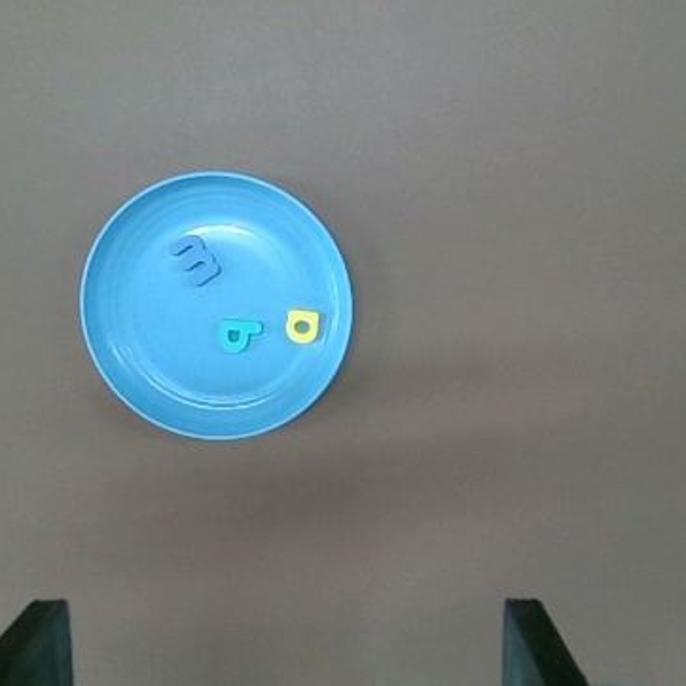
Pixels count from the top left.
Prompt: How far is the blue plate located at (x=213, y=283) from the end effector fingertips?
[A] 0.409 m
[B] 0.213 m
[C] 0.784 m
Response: [A]

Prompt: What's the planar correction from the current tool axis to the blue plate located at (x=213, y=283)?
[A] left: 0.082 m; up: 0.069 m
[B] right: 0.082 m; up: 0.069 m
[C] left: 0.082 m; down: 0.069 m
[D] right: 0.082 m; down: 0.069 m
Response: [A]

